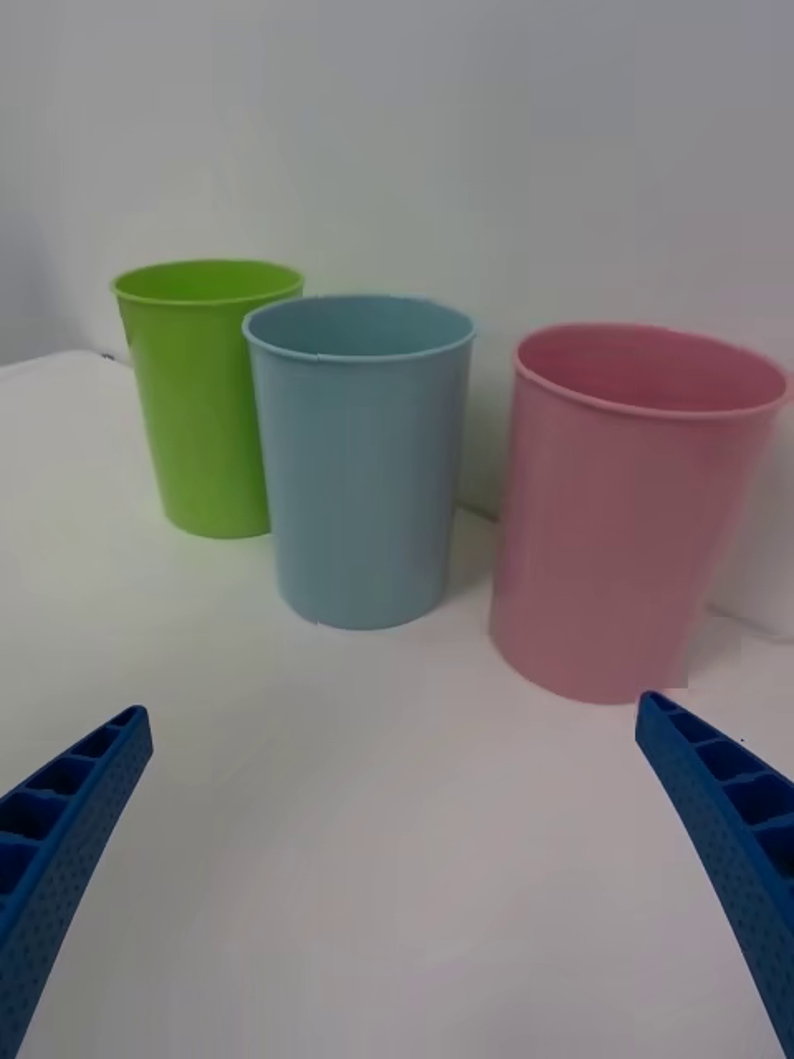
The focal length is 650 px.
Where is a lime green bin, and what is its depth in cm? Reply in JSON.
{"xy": [189, 351], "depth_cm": 51.9}
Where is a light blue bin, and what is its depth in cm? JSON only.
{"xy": [359, 432], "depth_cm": 42.2}
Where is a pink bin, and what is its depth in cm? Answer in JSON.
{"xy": [624, 483], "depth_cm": 36.2}
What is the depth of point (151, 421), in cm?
58.0
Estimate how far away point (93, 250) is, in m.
0.945
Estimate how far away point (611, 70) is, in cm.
42.9
